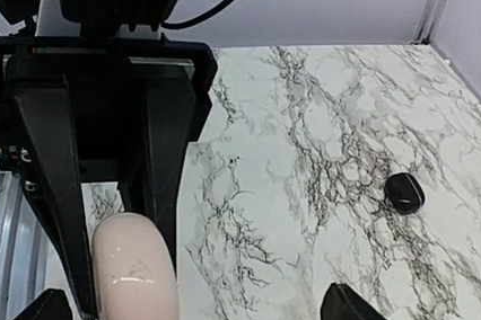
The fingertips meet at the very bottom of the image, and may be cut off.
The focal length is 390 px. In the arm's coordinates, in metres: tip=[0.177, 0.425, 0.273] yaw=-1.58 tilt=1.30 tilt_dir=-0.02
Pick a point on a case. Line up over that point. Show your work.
Case: pixel (138, 292)
Spot straight below the gripper: below the image
Error right in the image ≈ -0.015 m
Error up in the image ≈ 0.002 m
Image right, in the arm's axes = (cos(yaw), sin(yaw)) = (cos(-1.58), sin(-1.58)) = (-0.009, -1.000)
Image up, in the arm's axes = (-sin(yaw), cos(yaw)) = (1.000, -0.009)
Move = error right * image right + error up * image up = -0.015 * (-0.009, -1.000) + 0.002 * (1.000, -0.009) = (0.002, 0.015) m
Goal = tip + move = (0.177, 0.425) + (0.002, 0.015) = (0.179, 0.440) m
Length of the move = sqrt(0.002^2 + 0.015^2) = 0.015 m
Lined up already (within 0.02 m)? 0.015 < 0.02, so yes
